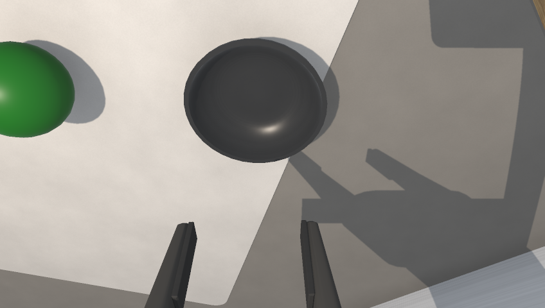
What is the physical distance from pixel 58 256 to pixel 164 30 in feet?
0.959

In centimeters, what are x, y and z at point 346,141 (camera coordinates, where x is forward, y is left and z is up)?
(26.9, -5.6, 1.0)

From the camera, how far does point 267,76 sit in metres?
0.230

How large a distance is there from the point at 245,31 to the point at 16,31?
0.467 ft

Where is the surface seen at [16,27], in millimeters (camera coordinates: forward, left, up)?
(218, 158, 78)

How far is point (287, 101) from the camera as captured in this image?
242mm

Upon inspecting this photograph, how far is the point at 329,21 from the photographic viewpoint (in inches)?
8.28

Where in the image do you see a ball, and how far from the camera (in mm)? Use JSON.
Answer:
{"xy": [32, 90], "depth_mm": 194}

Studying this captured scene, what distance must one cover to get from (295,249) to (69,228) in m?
0.222

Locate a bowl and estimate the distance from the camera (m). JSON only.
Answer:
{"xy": [255, 101], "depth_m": 0.242}

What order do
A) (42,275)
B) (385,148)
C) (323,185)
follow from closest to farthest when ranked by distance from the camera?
(385,148)
(323,185)
(42,275)

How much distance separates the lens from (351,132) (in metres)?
0.264

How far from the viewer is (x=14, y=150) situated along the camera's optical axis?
28.2cm

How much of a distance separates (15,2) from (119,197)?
0.546ft

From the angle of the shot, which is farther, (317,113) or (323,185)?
(323,185)

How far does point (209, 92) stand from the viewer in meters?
0.234

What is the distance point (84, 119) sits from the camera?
260 millimetres

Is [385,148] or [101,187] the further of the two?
[101,187]

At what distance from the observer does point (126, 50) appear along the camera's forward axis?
8.87 inches
